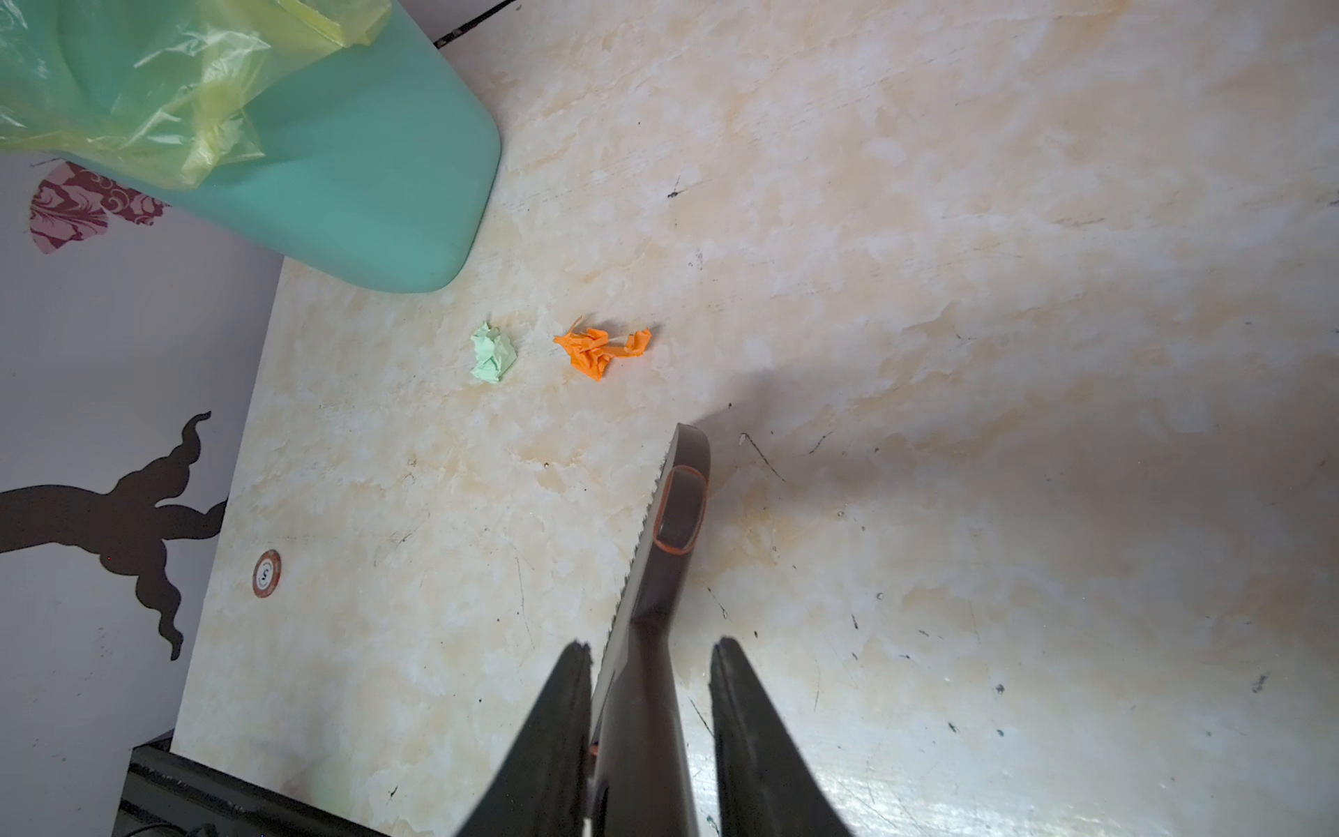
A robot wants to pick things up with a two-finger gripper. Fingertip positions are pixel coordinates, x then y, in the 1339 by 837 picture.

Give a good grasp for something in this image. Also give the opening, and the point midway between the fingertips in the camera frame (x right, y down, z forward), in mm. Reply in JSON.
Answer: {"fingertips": [[464, 368], [534, 335]], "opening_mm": 73, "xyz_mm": [-122, -34, 380]}

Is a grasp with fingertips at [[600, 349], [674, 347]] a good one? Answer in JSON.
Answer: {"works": false, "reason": "finger_hits_object"}

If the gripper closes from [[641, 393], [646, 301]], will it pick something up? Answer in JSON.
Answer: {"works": true}

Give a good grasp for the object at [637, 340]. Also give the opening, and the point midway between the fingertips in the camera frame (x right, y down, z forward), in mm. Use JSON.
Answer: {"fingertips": [[577, 397], [625, 317]], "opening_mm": 62, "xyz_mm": [-35, -27, 332]}

